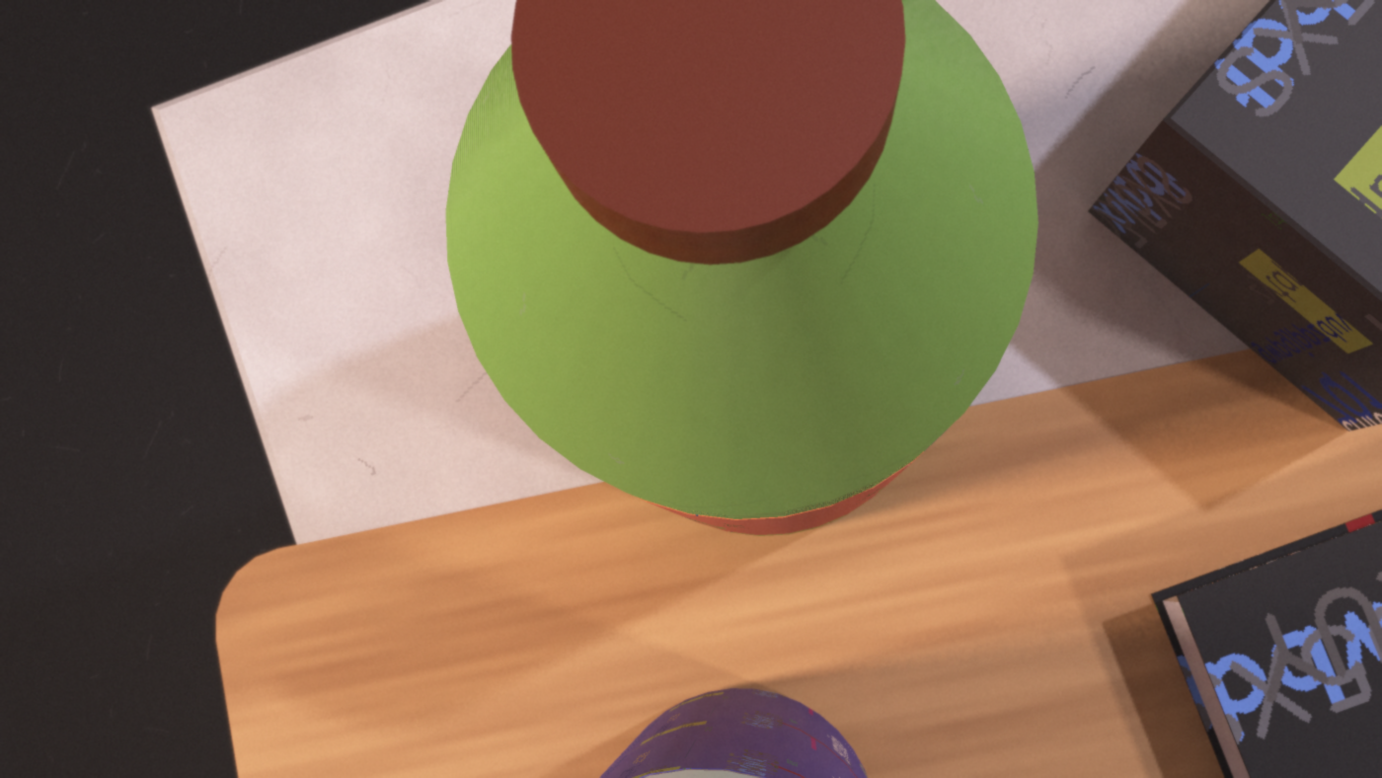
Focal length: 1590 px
Of the two, the point at 602,272 and the point at 1344,462, the one nearest the camera is the point at 602,272.
The distance between the lens and the bottle at 735,182 is 12 centimetres.
Looking at the point at 1317,138 and the point at 82,194, what sits nearer the lens is the point at 1317,138.
Measured from the camera, the point at 1289,332 is 30 centimetres away.
Out of the point at 824,496 and the point at 1277,572, closest to the camera is the point at 824,496.
